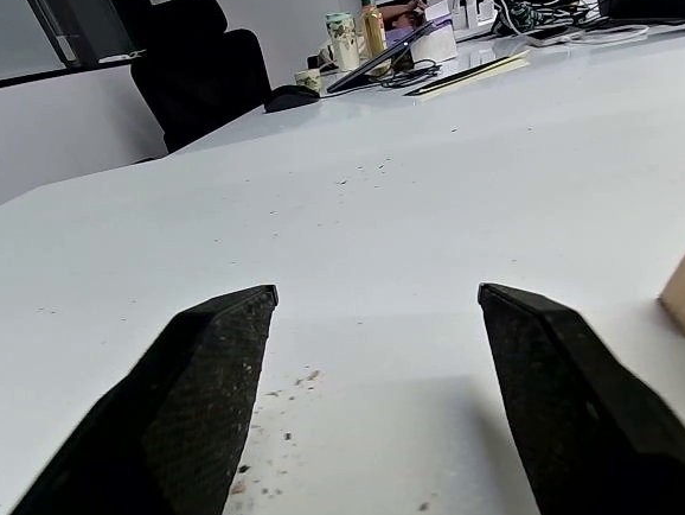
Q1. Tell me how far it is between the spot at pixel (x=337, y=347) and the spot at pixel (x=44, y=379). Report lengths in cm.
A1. 12.5 cm

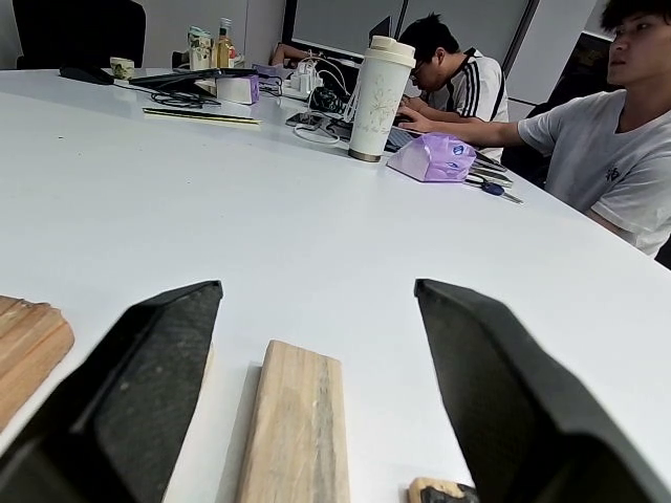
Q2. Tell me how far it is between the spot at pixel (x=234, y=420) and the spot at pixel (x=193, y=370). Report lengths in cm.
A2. 6.0 cm

